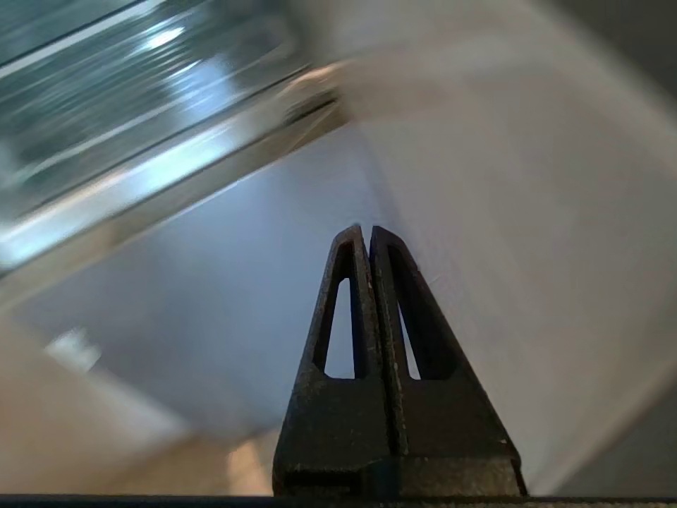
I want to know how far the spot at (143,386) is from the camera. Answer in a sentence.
The camera depth at the spot at (143,386) is 83.4 cm.
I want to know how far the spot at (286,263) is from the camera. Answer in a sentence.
The camera depth at the spot at (286,263) is 79.6 cm.
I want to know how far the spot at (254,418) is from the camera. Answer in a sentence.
The camera depth at the spot at (254,418) is 113.2 cm.
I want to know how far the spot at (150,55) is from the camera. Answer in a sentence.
The camera depth at the spot at (150,55) is 57.6 cm.
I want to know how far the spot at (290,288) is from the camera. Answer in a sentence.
The camera depth at the spot at (290,288) is 84.4 cm.
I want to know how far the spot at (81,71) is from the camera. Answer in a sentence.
The camera depth at the spot at (81,71) is 54.9 cm.
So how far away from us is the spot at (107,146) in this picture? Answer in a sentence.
The camera is separated from the spot at (107,146) by 62.1 cm.
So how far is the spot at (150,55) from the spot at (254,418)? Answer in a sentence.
The distance of the spot at (150,55) from the spot at (254,418) is about 85.9 cm.
